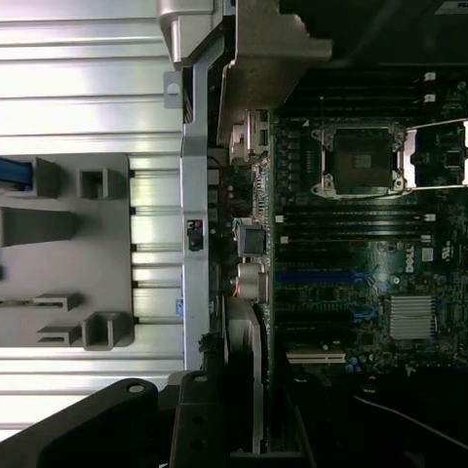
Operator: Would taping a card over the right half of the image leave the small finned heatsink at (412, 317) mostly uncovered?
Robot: no
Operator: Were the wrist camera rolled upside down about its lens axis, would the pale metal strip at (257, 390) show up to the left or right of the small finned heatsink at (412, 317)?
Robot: right
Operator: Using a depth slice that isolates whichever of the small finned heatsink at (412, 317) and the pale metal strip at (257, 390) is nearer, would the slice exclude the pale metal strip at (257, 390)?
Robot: no
